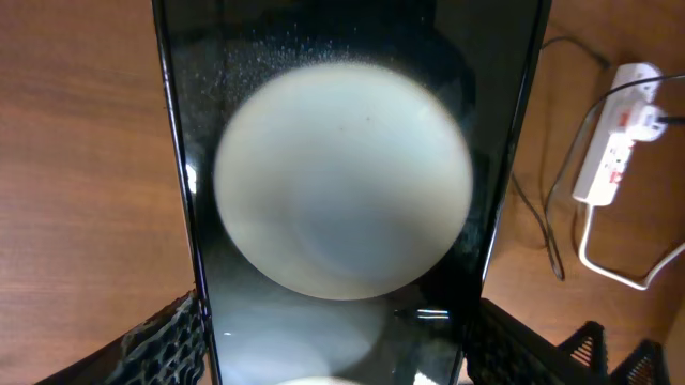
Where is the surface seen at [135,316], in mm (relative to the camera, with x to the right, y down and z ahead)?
(-215, 127, 357)

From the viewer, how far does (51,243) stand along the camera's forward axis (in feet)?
1.039

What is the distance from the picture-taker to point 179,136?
77 mm

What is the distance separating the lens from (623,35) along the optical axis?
1.606ft

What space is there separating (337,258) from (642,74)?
60.7 centimetres

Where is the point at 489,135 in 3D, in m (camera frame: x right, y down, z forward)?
(0.034, -0.013, 0.080)

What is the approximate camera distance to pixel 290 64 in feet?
0.240

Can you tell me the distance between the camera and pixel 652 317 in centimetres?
68.5

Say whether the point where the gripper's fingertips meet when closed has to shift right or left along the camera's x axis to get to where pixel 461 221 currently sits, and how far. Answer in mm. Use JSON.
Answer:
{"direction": "right", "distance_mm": 31}

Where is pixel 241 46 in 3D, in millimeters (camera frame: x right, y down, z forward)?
(-21, -30, 72)

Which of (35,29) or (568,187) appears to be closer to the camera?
(35,29)

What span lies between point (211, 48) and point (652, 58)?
689mm

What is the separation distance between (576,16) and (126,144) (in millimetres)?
559

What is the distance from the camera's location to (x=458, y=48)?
72mm

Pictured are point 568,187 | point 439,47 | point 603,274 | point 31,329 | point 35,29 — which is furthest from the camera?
point 603,274

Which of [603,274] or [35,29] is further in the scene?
[603,274]

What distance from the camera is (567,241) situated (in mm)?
551

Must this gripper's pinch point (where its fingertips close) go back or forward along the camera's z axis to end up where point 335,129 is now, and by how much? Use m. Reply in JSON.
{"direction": "back", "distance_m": 0.017}

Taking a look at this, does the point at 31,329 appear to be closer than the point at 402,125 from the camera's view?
No

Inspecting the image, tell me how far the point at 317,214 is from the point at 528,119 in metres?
0.472

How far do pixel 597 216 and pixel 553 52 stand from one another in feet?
0.928

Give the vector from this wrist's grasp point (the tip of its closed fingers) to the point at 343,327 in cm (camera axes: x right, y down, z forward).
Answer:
(0.1, 0.4, 0.3)

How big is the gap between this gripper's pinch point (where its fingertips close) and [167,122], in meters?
0.300

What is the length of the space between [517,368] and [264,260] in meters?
0.062

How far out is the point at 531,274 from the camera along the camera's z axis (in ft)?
1.771

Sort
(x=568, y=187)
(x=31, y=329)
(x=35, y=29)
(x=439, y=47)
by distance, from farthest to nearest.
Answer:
(x=568, y=187)
(x=31, y=329)
(x=35, y=29)
(x=439, y=47)

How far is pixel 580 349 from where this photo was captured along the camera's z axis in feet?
1.193
